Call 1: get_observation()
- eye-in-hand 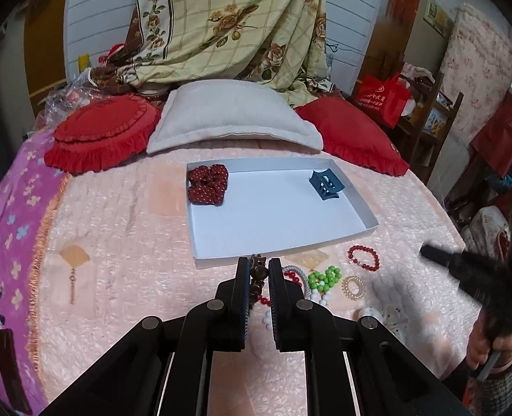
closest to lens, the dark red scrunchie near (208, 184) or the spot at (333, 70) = the dark red scrunchie near (208, 184)
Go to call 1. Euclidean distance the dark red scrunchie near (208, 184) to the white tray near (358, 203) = 0.305 metres
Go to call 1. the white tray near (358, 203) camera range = 0.407 metres
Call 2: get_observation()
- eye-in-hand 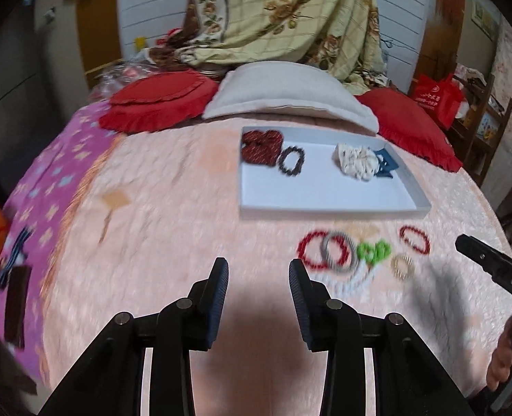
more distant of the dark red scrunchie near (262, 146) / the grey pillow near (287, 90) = the grey pillow
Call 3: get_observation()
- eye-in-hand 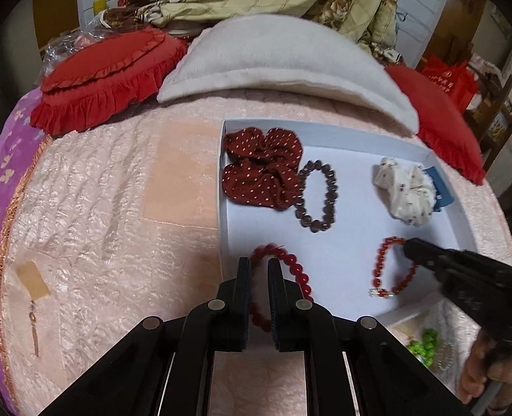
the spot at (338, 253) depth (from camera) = 0.175 metres
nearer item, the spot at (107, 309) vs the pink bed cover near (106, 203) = the spot at (107, 309)
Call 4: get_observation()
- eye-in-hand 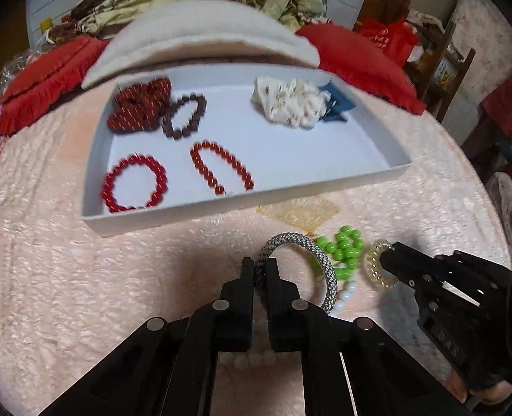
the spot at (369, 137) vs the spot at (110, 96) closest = the spot at (110, 96)
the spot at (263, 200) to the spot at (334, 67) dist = 0.388 metres
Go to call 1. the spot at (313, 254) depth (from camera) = 0.329 metres
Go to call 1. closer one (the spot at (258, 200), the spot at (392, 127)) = the spot at (258, 200)
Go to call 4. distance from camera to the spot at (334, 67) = 0.358 metres
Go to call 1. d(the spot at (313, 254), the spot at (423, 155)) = 1.413 metres
